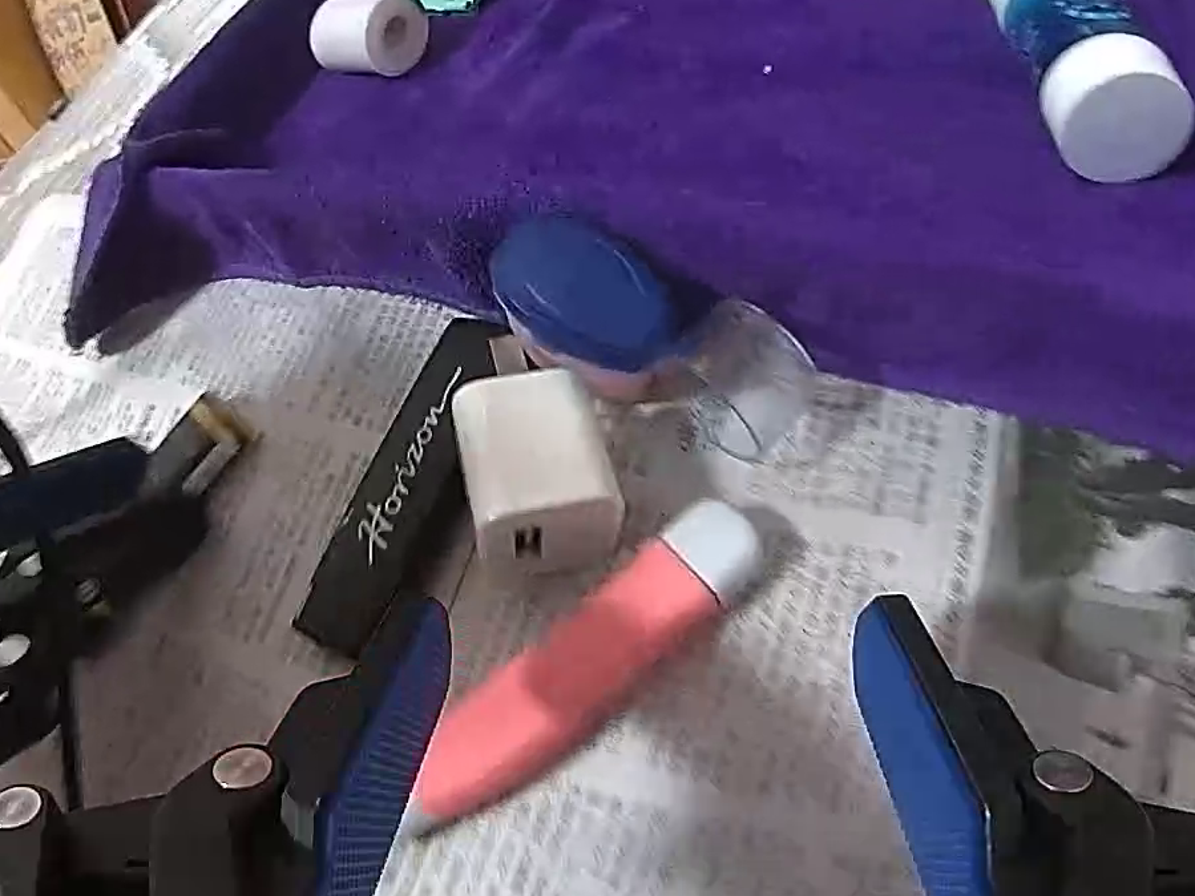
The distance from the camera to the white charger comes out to 5.3 in.
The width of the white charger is 1.0 in.
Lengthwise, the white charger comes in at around 1.4 in.
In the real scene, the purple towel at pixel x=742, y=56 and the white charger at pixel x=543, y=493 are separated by 5.9 in, point to point.
